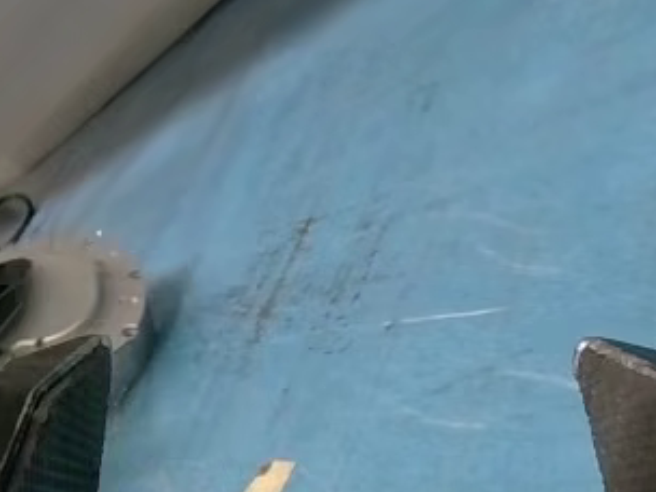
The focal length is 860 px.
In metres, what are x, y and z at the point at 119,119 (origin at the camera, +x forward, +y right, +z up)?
(0.717, -0.175, 0.105)

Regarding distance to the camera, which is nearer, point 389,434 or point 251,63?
point 389,434

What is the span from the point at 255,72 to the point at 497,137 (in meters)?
0.248

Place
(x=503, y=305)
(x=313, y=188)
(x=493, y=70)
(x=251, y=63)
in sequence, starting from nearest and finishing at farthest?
(x=503, y=305) → (x=493, y=70) → (x=313, y=188) → (x=251, y=63)

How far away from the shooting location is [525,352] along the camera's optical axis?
0.202 metres

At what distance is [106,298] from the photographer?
0.364 meters

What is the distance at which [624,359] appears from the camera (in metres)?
0.095

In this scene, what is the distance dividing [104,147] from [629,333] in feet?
1.900

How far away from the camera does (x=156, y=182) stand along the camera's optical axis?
0.515 meters

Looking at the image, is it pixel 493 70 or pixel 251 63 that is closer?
pixel 493 70

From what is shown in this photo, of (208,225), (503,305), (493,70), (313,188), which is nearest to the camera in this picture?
(503,305)

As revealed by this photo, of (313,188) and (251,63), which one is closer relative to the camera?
(313,188)

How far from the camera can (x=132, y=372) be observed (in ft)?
1.170

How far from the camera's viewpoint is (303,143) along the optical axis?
378 millimetres

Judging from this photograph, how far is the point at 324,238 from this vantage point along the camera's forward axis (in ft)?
1.017

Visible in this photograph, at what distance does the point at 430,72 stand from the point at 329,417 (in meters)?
0.143

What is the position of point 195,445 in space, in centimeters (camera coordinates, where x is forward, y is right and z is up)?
(28.9, -4.5, -6.9)

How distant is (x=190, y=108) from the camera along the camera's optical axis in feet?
1.787

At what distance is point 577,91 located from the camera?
24.7 centimetres

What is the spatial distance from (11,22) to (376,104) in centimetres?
59.9

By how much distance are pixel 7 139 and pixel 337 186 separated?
76.9cm

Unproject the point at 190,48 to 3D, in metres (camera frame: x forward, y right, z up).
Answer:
(0.654, -0.104, 0.149)

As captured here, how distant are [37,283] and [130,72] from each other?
510 millimetres
